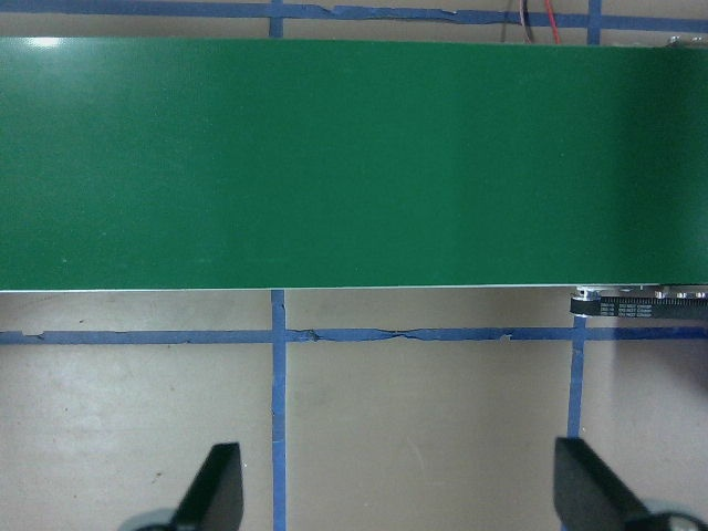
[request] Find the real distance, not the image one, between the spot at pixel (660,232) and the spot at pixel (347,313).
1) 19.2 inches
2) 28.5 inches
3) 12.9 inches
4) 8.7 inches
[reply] 4
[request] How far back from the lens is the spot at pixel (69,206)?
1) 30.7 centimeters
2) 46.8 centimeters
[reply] 1
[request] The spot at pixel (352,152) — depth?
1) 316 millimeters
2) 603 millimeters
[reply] 1
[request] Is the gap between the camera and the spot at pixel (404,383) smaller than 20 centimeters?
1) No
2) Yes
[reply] 1
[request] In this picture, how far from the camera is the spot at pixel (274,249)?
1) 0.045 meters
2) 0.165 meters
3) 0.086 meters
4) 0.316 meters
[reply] 4
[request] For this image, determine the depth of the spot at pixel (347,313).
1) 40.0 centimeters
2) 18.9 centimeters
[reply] 1
